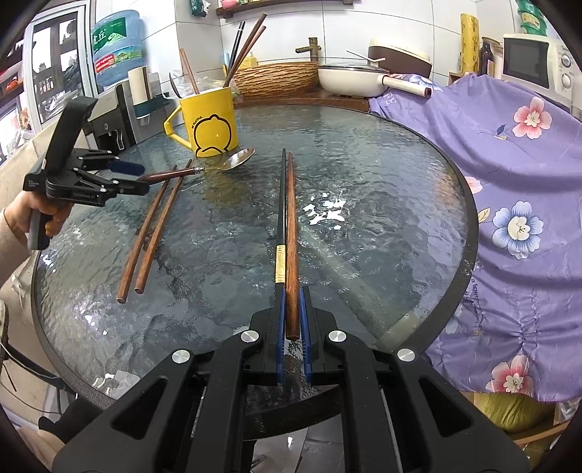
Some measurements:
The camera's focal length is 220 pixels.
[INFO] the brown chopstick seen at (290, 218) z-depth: 7.2 inches
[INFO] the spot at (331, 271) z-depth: 5.8 inches
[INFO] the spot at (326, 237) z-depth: 6.8 inches
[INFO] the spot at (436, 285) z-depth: 5.1 inches
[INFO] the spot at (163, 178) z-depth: 10.3 inches
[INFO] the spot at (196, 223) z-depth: 7.8 inches
